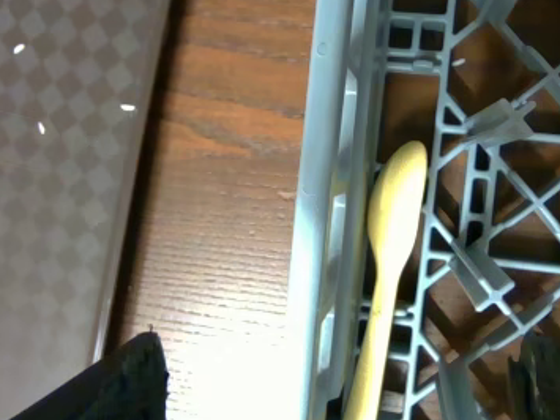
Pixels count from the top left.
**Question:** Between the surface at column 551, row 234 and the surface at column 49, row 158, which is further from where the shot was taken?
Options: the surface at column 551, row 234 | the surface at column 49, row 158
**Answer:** the surface at column 49, row 158

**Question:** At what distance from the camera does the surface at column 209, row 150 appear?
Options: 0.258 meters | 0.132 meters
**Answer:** 0.258 meters

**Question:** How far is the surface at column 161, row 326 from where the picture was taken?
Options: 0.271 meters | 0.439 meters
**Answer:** 0.271 meters

